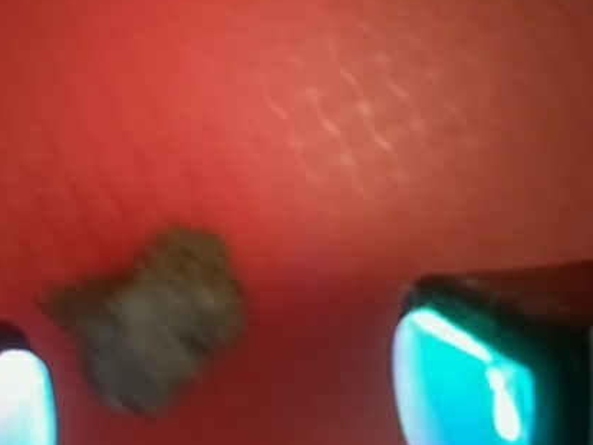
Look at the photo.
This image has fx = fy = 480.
Question: Camera distance of pixel column 546, row 147 in cm? Answer in JSON.
Answer: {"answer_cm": 11.9}

Question: Tell me how far it is between pixel column 233, row 38 and pixel column 546, row 147. Report lengths in cm. Answer in JSON.
Answer: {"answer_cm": 8.0}

Question: Guess how far pixel column 552, row 256 is from the lens. Report lengths in cm. Answer in JSON.
Answer: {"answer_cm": 12.0}

Question: how far is pixel column 419, row 7 from pixel column 552, row 256 in real life
Report lengths in cm. Answer in JSON.
Answer: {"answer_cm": 6.7}

Question: Straight-line distance, pixel column 464, row 160 to pixel column 353, row 396 in cm? Answer in JSON.
Answer: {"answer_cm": 6.2}

Question: Would pixel column 315, row 30 be more than 24cm from the camera in this shot? Answer in JSON.
Answer: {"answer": false}

